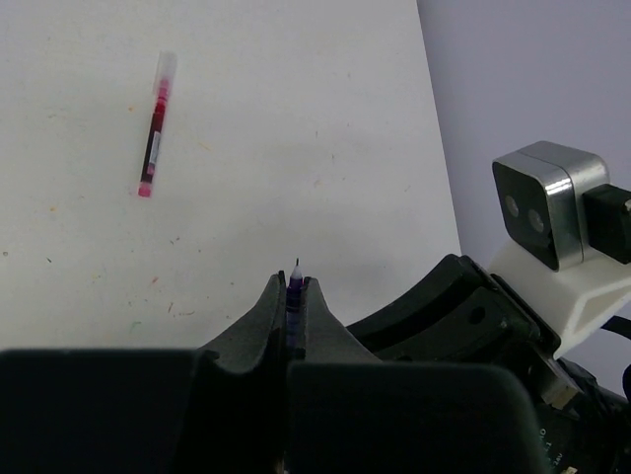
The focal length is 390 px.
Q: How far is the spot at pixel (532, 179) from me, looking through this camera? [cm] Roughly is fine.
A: It's roughly 14 centimeters from the lens.
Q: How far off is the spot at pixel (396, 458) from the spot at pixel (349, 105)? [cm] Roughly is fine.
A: Close to 54 centimeters.
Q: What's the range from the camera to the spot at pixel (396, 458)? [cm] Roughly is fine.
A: That's 3 centimeters.
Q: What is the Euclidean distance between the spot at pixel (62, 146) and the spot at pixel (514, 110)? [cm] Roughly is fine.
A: 62 centimeters or so.
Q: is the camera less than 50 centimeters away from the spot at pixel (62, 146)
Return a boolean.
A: true
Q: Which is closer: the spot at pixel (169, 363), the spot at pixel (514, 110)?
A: The spot at pixel (169, 363), I think.
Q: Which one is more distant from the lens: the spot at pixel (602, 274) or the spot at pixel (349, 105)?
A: It's the spot at pixel (349, 105).
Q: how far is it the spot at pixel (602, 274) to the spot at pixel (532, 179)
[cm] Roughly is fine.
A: I get 4 centimeters.
